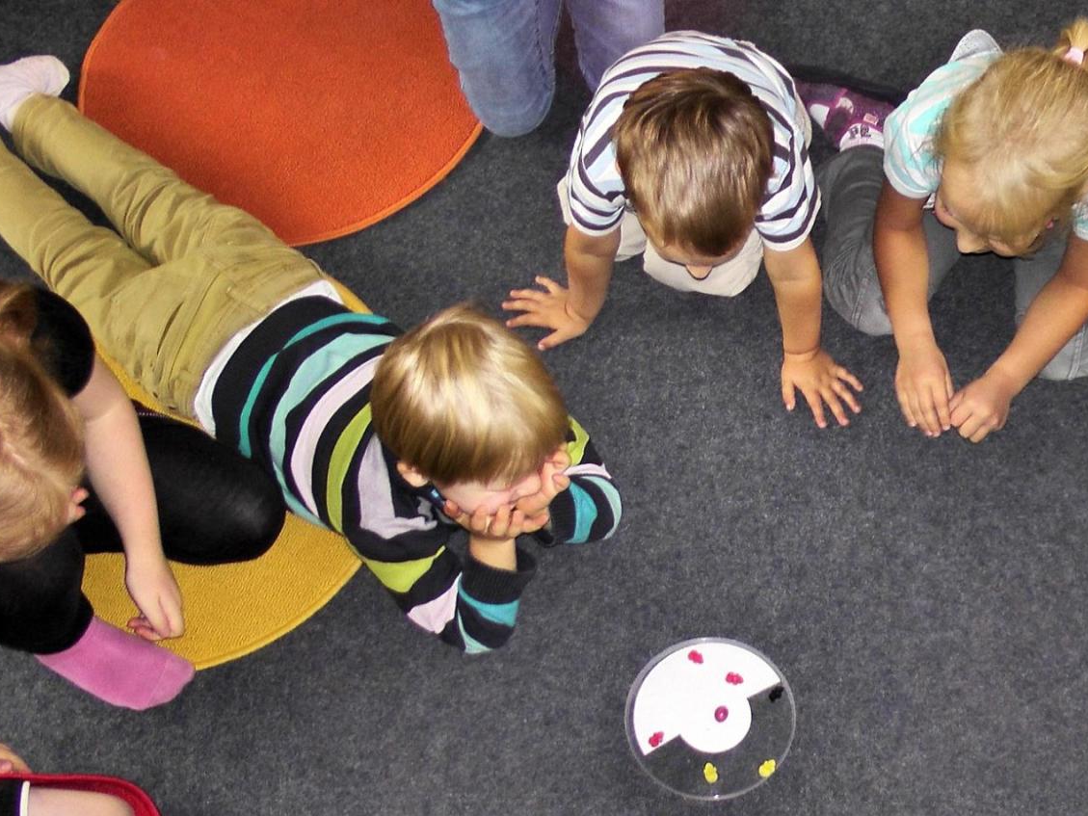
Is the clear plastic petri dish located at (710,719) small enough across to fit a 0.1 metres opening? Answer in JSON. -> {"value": false}
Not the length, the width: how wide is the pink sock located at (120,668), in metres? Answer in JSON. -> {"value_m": 0.07}
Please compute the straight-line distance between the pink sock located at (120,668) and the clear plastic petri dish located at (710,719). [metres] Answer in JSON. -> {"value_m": 0.58}
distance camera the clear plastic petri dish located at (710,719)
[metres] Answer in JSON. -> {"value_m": 1.65}
